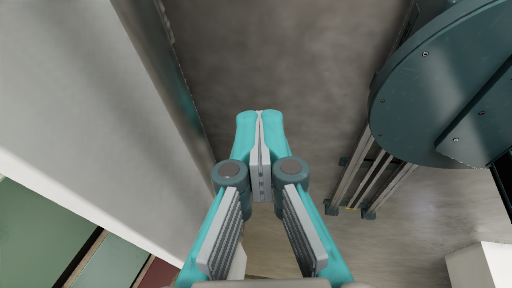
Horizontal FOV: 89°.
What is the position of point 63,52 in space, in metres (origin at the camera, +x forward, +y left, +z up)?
(0.091, 0.067, 0.032)

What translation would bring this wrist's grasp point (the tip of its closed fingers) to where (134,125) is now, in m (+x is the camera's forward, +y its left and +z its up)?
(-0.001, 0.066, 0.009)

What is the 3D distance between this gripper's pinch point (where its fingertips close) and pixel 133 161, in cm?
6.8

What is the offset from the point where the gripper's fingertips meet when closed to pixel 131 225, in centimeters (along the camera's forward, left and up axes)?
(0.3, 6.9, -4.4)

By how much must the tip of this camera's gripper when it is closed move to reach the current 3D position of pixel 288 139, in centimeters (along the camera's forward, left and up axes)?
(88.5, -12.5, 1.7)

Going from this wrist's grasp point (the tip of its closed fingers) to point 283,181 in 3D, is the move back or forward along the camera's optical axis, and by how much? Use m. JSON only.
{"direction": "back", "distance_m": 0.040}

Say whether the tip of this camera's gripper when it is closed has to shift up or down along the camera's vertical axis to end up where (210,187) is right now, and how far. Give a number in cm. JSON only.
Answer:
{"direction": "down", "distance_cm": 2.9}

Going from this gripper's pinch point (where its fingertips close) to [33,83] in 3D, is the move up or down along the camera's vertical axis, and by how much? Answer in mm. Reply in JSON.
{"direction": "up", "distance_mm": 18}

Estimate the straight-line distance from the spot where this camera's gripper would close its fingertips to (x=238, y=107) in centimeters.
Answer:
78.0

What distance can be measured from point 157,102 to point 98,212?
0.228 ft

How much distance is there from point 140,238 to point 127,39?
109 mm

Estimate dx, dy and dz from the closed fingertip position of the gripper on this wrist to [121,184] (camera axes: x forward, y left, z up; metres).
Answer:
(-0.008, 0.069, -0.020)

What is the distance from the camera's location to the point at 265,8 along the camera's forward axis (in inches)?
23.69

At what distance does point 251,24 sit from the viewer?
2.098ft

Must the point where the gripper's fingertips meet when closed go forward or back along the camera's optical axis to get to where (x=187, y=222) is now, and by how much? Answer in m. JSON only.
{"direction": "forward", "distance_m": 0.084}

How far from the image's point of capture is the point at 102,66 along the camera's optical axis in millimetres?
110

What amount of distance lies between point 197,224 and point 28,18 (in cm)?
20.4

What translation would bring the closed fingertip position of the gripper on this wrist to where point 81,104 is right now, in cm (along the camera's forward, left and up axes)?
(-3.6, 7.0, 1.5)

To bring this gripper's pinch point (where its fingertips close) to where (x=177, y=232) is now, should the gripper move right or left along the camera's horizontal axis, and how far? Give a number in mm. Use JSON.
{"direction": "left", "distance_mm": 63}

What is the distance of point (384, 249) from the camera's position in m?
2.11
